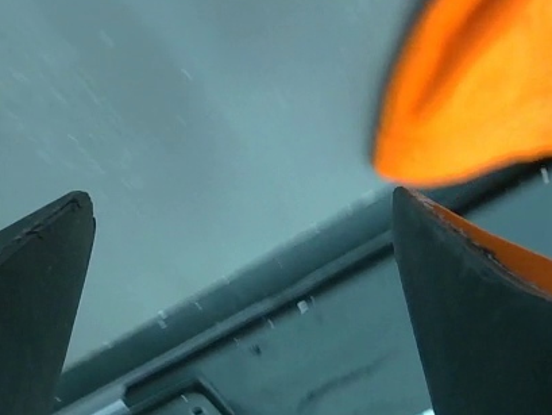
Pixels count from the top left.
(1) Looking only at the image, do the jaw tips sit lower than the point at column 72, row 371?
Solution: no
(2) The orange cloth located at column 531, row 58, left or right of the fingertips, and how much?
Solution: right: 133 millimeters
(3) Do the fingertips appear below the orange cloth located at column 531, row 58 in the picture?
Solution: yes
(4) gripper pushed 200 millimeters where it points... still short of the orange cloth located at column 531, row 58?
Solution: no
